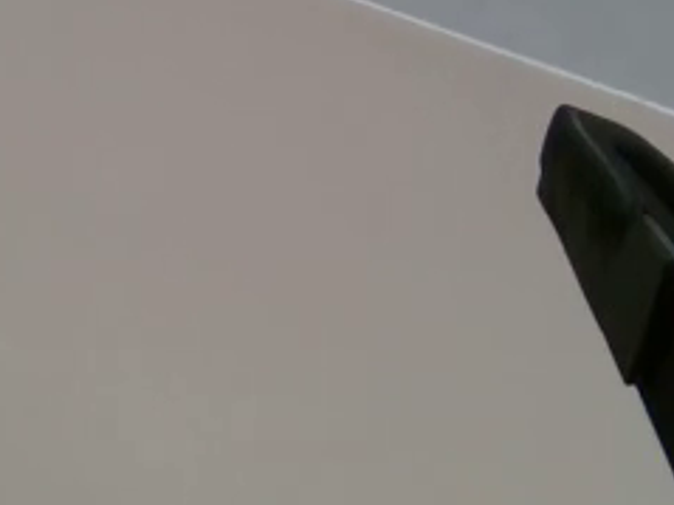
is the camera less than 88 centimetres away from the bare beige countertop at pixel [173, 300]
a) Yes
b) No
a
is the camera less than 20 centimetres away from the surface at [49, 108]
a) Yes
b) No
b
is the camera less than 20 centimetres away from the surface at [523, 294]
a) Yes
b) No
b
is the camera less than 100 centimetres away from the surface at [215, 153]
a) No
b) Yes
b
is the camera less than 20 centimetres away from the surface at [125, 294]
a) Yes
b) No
b
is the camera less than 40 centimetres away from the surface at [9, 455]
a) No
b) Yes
b
